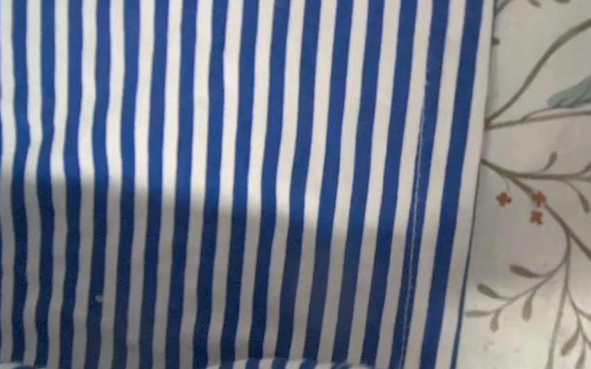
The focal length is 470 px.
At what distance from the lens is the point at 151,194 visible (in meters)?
0.160

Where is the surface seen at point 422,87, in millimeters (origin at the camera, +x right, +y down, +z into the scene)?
(38, -26, 131)

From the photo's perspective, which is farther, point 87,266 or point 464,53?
point 87,266

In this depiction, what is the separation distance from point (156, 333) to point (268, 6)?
10.4cm

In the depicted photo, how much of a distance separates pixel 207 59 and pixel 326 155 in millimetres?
45

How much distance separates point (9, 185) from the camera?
0.575 ft

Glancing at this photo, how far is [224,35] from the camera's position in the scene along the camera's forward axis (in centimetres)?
14.7

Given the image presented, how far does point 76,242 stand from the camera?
17.0 cm

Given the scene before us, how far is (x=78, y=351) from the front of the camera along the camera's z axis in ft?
0.568

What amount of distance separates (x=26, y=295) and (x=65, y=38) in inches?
3.20

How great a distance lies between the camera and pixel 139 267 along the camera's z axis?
164 millimetres

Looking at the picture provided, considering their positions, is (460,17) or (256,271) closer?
(460,17)

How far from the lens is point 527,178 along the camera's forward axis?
126mm

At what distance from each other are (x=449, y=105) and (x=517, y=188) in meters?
0.030

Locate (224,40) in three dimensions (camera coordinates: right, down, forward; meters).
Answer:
(-0.019, -0.040, 0.147)

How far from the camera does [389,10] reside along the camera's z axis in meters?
0.132

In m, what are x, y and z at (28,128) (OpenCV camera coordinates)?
(-0.083, -0.016, 0.171)

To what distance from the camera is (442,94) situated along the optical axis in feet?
0.424

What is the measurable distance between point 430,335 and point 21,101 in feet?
0.485

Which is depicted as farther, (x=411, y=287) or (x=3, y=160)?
(x=3, y=160)

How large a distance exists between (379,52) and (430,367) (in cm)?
9.1
